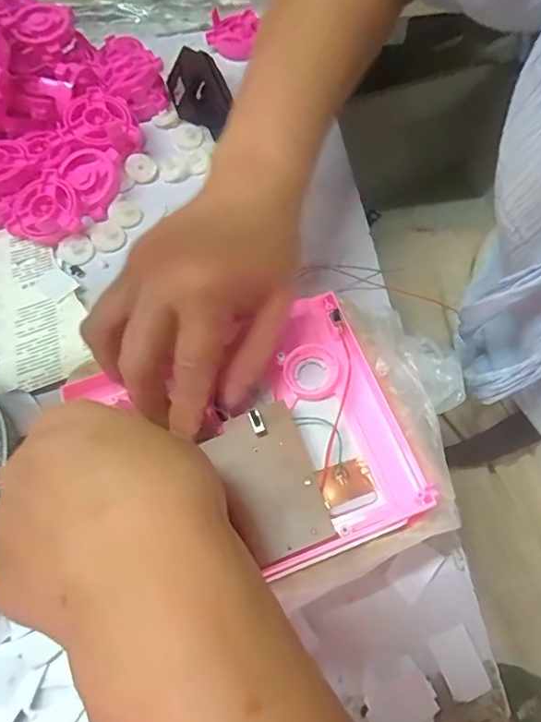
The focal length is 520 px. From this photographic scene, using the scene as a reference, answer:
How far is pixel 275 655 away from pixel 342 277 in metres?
0.27

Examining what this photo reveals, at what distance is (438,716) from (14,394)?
290 mm

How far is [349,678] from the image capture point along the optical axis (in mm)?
256

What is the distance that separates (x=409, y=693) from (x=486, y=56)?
0.95m

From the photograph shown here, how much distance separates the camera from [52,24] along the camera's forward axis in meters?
0.43

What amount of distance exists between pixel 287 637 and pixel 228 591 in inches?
0.78

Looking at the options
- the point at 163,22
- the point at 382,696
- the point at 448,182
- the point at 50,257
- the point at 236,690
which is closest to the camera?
the point at 236,690

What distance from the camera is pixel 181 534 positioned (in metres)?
0.15

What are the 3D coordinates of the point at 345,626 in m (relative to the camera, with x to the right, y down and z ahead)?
(0.039, 0.135, 0.267)

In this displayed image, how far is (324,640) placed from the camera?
265 millimetres

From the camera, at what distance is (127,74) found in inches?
16.50

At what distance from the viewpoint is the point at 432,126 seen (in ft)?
2.93

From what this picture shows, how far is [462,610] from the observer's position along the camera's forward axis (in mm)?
262

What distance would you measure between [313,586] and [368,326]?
0.468ft

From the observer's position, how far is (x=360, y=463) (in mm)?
267

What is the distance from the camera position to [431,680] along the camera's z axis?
0.25 meters

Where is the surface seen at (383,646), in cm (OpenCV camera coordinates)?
(5.7, 14.3, 26.0)

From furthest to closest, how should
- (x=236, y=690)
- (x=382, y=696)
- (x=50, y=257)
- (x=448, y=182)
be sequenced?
(x=448, y=182)
(x=50, y=257)
(x=382, y=696)
(x=236, y=690)

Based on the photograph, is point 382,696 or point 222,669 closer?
point 222,669

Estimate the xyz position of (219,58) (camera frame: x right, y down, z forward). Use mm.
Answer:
(-47, -284, 478)

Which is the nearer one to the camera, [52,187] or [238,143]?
[238,143]

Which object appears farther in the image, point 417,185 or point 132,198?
point 417,185

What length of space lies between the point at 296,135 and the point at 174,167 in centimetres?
16.9
